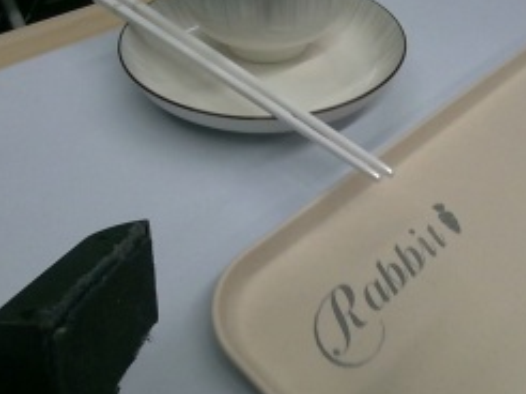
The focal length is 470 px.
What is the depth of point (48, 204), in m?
0.240
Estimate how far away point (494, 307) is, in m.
0.202
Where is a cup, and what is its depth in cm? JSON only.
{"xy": [266, 5], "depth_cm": 25.7}
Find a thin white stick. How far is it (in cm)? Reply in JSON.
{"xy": [189, 48], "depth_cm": 27.6}
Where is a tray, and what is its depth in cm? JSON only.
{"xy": [381, 335], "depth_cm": 19.2}
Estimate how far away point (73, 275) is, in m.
0.071
